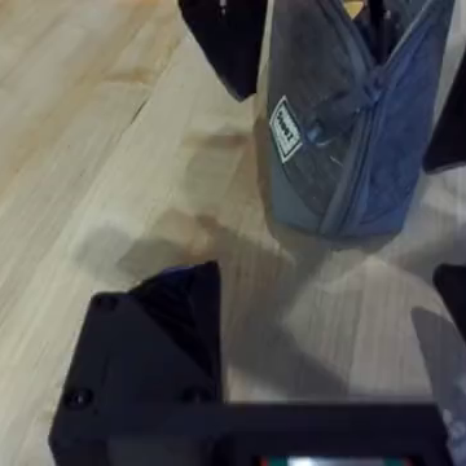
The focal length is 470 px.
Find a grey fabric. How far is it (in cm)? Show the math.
Pixel: (350, 124)
Endpoints: (360, 30), (360, 236)
Apparent span = 236 - 30 = 206 px
Physical span ~ 10.3 cm
Distance = focal length * physical span / apparent span = 470 * 10.3 / 206 = 23.5 cm
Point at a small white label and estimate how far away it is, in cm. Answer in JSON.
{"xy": [284, 124], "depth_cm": 26.9}
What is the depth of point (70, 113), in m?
0.363
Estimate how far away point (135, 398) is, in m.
0.089
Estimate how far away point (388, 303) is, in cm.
24.4
